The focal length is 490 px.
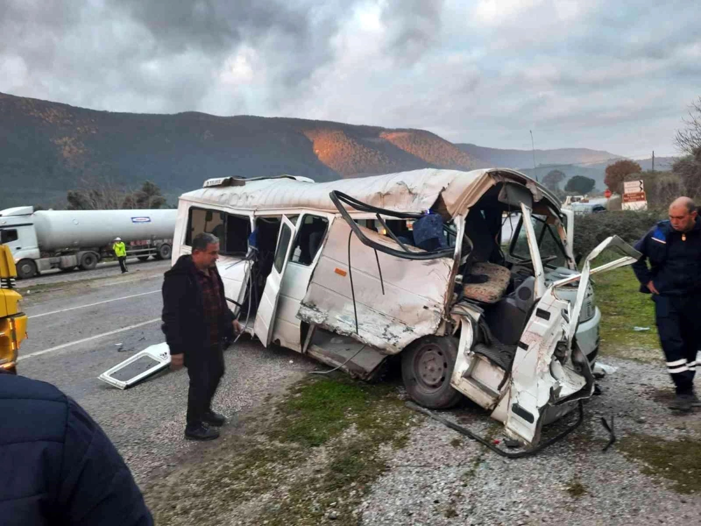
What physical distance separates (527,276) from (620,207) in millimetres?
29891

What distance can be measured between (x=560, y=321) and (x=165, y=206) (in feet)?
143

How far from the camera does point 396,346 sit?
4.76 meters

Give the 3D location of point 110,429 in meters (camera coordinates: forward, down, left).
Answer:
(4.62, 1.56, 2.25)

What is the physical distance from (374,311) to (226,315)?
1.46m

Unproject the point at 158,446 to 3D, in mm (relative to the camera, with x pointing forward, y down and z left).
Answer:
(4250, 1582, 1657)

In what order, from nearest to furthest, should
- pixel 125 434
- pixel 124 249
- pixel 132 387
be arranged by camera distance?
pixel 125 434
pixel 132 387
pixel 124 249

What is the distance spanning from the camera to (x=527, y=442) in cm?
374

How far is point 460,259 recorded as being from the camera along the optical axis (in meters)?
4.49

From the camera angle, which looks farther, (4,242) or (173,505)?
(4,242)

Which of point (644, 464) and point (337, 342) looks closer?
point (644, 464)

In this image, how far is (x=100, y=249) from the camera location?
23.6 meters

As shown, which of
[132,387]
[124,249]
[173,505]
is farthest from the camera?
[124,249]

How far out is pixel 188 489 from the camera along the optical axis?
357cm

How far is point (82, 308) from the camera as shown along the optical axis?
1149 cm

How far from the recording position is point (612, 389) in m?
4.93

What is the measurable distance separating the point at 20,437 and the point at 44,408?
0.07 m

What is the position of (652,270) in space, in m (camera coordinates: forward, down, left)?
(4.55, 0.07, -2.79)

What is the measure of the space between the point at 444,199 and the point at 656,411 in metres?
2.66

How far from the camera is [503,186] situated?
4723 mm

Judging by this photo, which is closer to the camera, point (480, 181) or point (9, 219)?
point (480, 181)

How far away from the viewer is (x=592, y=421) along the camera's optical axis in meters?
4.25

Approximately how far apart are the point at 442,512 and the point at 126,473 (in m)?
2.58
